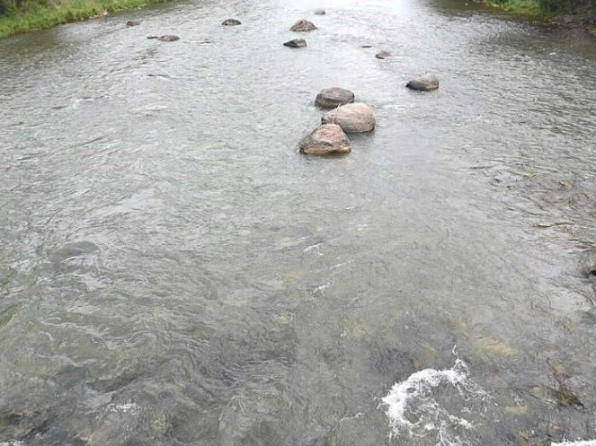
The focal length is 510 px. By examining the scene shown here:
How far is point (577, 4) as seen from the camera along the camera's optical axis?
44044 millimetres

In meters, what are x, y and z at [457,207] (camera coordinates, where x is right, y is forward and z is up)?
(4.60, 14.35, 0.44)

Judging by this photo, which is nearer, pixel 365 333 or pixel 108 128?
pixel 365 333

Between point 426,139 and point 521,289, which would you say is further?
point 426,139

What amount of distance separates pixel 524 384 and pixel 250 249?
6.96 metres

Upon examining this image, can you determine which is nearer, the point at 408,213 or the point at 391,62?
the point at 408,213

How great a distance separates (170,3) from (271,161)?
52.4m

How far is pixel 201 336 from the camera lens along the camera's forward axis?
10126mm

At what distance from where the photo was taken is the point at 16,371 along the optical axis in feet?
31.2

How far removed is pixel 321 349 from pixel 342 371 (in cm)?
67

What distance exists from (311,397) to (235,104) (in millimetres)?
17933

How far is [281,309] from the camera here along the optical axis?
35.2 feet

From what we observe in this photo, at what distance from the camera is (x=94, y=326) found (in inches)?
414

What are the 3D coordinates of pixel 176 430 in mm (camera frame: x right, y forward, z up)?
(-1859, 8231, -3213)

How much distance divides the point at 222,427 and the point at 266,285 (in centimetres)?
373

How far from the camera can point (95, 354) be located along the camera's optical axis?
980cm

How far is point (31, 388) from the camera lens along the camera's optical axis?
30.0 ft

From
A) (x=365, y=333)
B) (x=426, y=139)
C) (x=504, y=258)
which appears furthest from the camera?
(x=426, y=139)

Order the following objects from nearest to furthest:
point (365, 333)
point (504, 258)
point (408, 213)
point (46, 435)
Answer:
1. point (46, 435)
2. point (365, 333)
3. point (504, 258)
4. point (408, 213)

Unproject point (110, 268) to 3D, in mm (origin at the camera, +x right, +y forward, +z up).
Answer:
(-4357, 12360, -1055)

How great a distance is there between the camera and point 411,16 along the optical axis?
48.4 meters

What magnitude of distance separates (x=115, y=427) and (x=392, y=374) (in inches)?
179

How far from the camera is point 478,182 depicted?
51.7 ft
